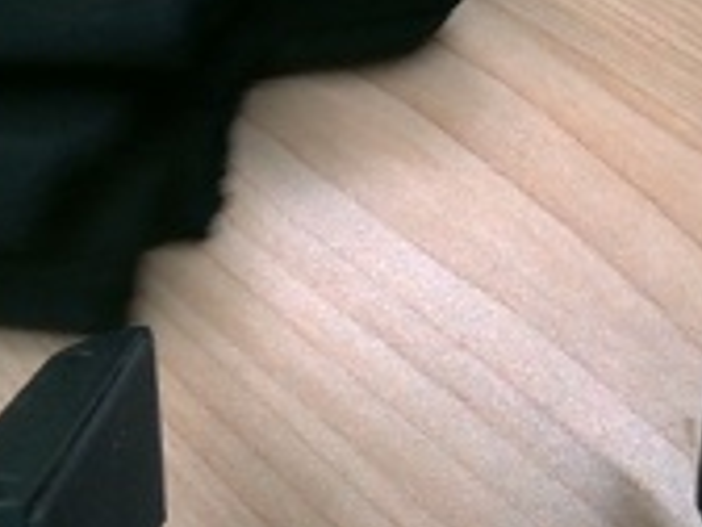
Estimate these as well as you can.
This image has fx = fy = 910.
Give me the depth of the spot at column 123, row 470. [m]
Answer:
roughly 0.079m
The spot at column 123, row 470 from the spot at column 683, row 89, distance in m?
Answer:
roughly 0.111m
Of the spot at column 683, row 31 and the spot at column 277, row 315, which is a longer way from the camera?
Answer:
the spot at column 683, row 31
